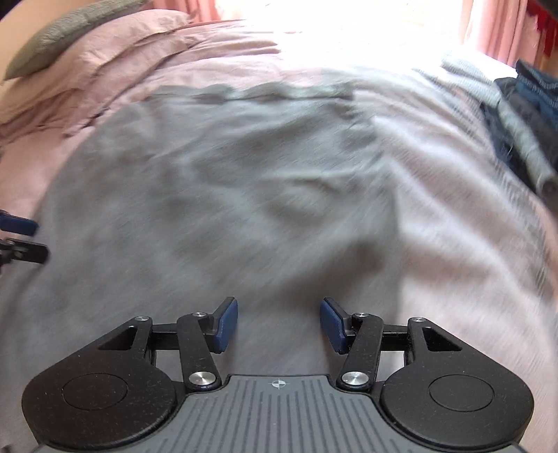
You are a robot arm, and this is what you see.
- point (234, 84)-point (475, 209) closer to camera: point (475, 209)
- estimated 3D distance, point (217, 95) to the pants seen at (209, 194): 207 mm
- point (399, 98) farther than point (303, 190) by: 83 mm
